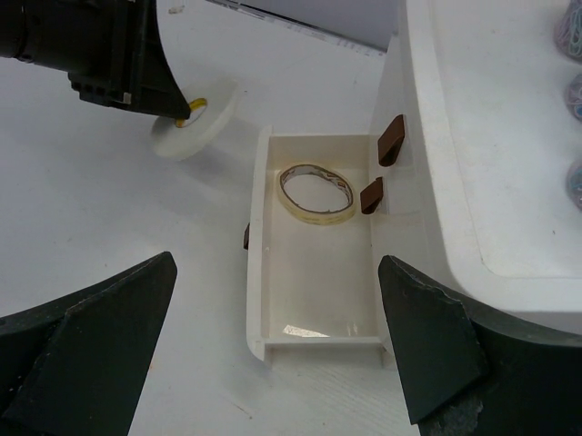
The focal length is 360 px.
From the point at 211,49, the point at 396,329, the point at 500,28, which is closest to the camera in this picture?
the point at 396,329

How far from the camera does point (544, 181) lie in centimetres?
19.0

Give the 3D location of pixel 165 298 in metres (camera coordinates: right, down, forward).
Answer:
(-0.050, 0.030, 0.141)

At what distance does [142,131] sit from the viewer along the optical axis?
20.93 inches

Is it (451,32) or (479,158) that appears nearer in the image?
(479,158)

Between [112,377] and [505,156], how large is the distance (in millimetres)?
213

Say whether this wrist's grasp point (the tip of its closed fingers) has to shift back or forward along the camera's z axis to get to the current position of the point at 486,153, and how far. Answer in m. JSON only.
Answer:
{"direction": "forward", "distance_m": 0.050}

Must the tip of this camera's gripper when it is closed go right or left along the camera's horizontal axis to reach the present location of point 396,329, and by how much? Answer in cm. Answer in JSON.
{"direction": "right", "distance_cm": 4.4}

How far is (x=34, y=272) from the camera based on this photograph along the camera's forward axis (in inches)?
17.07

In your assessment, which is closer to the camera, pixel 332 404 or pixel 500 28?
pixel 500 28

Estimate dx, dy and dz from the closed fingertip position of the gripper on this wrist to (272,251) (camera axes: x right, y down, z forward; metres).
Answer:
(-0.017, 0.017, 0.286)

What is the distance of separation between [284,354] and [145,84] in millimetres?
300

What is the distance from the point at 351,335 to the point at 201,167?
0.298m

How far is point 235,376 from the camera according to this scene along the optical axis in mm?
372

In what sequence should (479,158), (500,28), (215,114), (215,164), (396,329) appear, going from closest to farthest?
1. (396,329)
2. (479,158)
3. (500,28)
4. (215,114)
5. (215,164)

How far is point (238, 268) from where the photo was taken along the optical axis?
0.427 metres

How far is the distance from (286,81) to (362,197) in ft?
1.043

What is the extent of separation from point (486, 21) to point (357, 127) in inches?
10.68

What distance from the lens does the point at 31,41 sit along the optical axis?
246 mm

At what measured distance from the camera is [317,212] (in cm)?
44.7

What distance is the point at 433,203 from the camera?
0.588 ft

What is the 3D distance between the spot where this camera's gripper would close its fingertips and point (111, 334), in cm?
6.9

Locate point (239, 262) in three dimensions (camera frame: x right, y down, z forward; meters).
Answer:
(-0.062, 0.048, 0.430)

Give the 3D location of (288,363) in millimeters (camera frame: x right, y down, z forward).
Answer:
(-3, 149, 376)

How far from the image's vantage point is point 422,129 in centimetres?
19.8

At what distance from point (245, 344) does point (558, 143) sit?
1.073 feet
